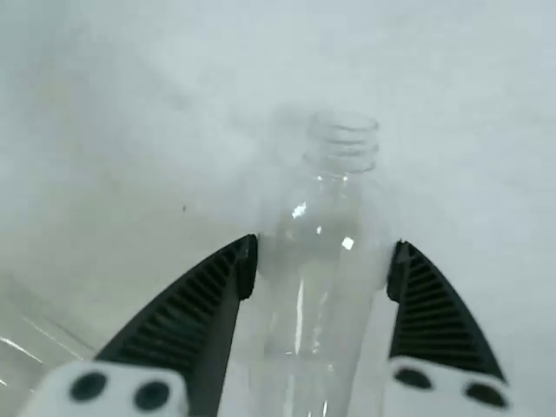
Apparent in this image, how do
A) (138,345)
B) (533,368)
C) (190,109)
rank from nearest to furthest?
(138,345)
(190,109)
(533,368)

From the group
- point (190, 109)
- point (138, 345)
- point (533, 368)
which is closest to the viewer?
point (138, 345)

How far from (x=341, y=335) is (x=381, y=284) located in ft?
0.091

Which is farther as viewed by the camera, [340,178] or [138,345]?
[340,178]

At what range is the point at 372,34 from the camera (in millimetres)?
109

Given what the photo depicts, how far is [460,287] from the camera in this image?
0.488 feet

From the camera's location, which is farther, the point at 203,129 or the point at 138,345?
the point at 203,129

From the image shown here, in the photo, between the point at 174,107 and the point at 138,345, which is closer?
the point at 138,345

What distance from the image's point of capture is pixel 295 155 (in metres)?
0.126

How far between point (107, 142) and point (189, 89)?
1.31 inches

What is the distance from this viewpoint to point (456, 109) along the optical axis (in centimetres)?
11.8

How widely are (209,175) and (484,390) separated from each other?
0.096 meters

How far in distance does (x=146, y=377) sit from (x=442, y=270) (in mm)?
111

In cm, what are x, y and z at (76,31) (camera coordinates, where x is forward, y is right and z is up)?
(11.2, -6.0, 5.1)

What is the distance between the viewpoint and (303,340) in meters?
0.157

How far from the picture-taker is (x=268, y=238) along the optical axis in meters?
0.140

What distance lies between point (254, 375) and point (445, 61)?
14.3 centimetres

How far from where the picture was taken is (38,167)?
132mm

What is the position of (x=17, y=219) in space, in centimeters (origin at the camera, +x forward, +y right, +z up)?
(14.2, -9.7, -0.4)

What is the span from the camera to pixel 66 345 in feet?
0.563

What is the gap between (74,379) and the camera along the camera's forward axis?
0.073 m

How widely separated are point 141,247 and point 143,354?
0.222 feet

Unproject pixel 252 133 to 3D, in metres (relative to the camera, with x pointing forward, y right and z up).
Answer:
(0.124, -0.010, 0.024)
